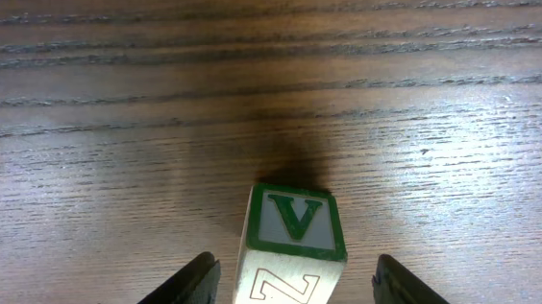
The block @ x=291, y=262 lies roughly 0.8 centimeters from the fingertips.
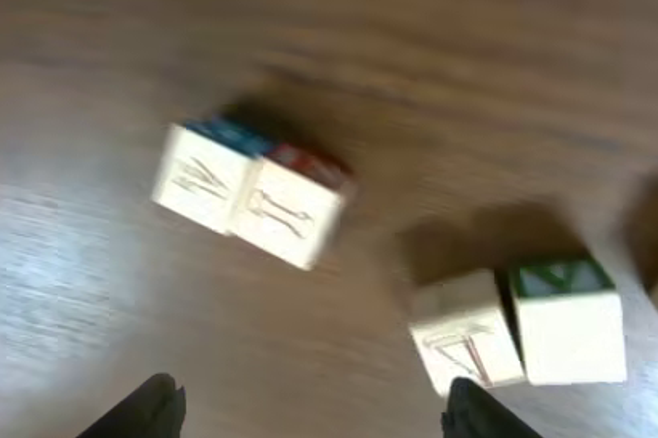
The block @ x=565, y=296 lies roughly 10.5 centimeters from the fingertips.
